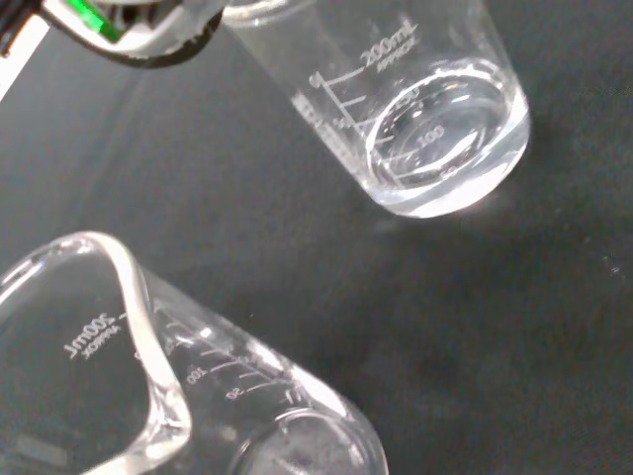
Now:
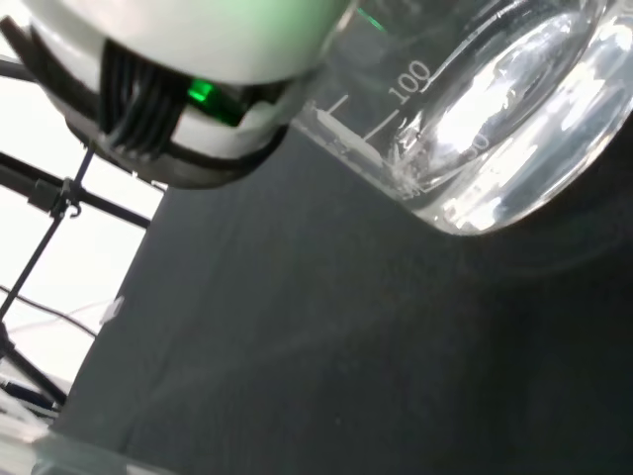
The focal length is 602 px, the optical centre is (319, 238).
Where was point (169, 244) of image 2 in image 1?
[23, 150]
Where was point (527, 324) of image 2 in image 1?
[396, 271]
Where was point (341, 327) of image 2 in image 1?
[250, 257]
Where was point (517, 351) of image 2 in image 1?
[388, 287]
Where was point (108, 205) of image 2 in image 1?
out of view
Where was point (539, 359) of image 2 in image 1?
[401, 292]
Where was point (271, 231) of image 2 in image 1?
[169, 166]
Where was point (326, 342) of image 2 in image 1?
[236, 267]
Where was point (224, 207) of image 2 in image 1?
[102, 129]
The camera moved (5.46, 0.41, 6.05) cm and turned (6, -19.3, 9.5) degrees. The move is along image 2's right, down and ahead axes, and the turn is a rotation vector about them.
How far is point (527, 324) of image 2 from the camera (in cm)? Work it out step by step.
Same point in image 1: (396, 271)
Lens distortion: small
With the camera's turn undone = (396, 271) rotated by (-6, 19.3, -9.5) degrees = (633, 309)
Disparity in x = 633 - 527 = 106 px
Pixels from centre = 633 - 319 = 314 px
Depth = (focal length * move right - pixels from centre * move ahead) / disparity = (602 * 5.46 - 314 * 6.05) / 106 = (3286.92 - 1899.7) / 106 = 1387.22 / 106 = 13.1 cm
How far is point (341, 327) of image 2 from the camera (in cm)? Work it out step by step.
Same point in image 1: (250, 257)
Lens distortion: small
With the camera's turn undone = (250, 257) rotated by (-6, 19.3, -9.5) degrees = (465, 316)
Disparity in x = 465 - 341 = 124 px
Pixels from centre = 465 - 319 = 146 px
Depth = (focal length * move right - pixels from centre * move ahead) / disparity = (602 * 5.46 - 146 * 6.05) / 124 = (3286.92 - 883.3) / 124 = 2403.62 / 124 = 19.4 cm
